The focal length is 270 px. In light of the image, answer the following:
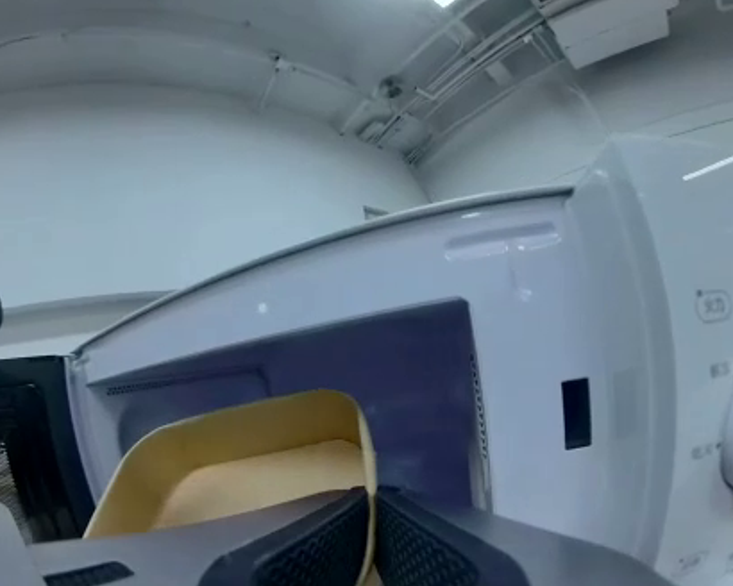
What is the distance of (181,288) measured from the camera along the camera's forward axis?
1399 mm

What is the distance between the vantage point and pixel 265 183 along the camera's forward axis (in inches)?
74.53

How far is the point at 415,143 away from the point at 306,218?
1.681 metres

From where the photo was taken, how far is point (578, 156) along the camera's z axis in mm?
1784

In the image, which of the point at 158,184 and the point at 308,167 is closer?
the point at 158,184

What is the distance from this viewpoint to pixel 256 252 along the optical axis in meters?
1.733

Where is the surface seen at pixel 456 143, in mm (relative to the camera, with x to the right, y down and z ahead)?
(929, -1617, 2703)

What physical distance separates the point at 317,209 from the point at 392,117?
4.085 ft

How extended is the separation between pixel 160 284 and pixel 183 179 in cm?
70.7

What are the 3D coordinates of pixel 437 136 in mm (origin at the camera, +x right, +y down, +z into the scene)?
(736, -1715, 2766)

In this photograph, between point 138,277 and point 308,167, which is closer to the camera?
point 138,277

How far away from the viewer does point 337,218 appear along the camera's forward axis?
2.210m

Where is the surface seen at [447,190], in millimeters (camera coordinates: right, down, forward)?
(857, -1127, 2829)

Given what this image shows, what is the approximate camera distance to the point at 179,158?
5.080 feet

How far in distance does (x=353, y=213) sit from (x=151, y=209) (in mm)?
1497

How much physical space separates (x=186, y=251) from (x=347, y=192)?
1.392 meters

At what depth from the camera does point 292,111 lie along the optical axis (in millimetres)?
2201

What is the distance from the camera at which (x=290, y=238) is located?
1.911 meters

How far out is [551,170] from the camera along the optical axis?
197.5cm

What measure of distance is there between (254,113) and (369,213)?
49.84 inches
